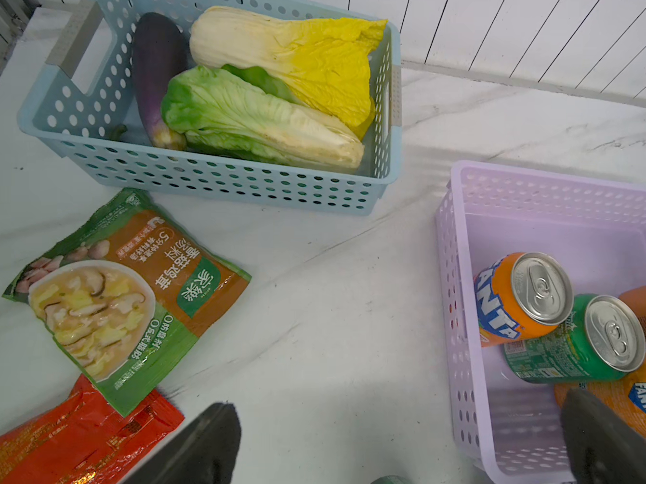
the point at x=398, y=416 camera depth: 29.2 centimetres.
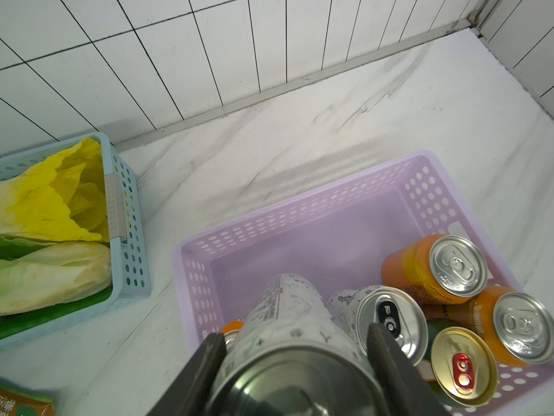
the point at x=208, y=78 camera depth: 36.3 centimetres.
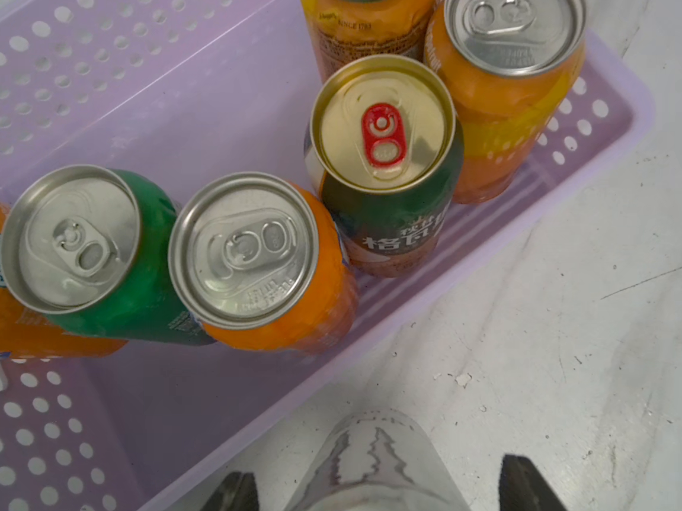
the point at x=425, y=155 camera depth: 14.3 centimetres.
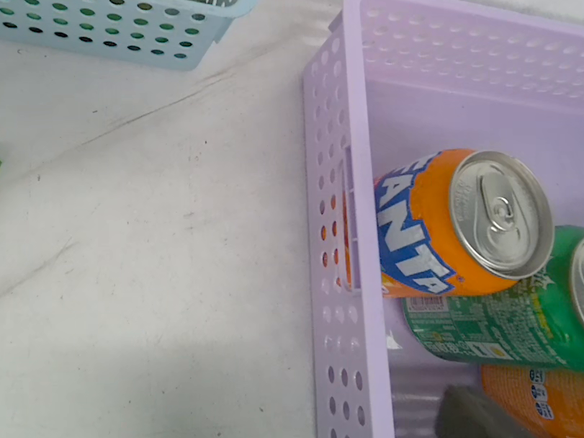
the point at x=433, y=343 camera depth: 33.1 centimetres.
